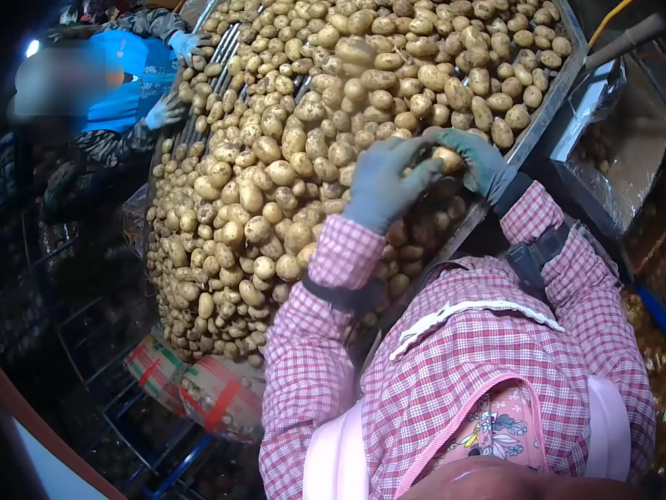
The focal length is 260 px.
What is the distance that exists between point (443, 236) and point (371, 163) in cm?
23.4

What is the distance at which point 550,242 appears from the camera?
0.254 metres

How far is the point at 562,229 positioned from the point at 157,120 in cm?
106.2

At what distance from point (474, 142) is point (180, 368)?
1.366 m

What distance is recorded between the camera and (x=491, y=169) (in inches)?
11.54

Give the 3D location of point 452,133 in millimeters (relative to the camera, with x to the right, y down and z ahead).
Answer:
(172, -175, 320)

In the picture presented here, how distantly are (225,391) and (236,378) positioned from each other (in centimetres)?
7.0

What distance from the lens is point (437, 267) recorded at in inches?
17.68

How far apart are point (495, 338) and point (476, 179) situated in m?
0.251

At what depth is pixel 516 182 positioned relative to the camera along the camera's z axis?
10.85 inches

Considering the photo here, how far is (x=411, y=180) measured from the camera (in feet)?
1.021

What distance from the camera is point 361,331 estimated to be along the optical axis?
620 millimetres

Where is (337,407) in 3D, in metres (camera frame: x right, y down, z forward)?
(0.002, 0.167, 0.236)

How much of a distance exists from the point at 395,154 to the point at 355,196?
78mm

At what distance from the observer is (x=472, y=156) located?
0.301m

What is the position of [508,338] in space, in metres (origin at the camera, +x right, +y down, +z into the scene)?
(0.134, 0.066, 0.153)

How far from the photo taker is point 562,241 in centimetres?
24.4

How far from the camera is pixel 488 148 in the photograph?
0.297m
